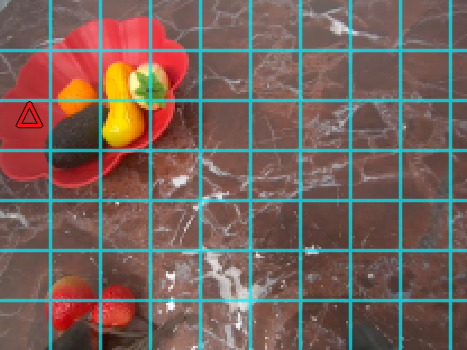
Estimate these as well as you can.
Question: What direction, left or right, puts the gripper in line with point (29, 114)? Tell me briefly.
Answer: Left, judging by the image.

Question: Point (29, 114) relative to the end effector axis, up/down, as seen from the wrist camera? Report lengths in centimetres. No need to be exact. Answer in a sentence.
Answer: Nudge it 1 cm up.

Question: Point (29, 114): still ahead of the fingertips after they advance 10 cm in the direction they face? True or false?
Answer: true

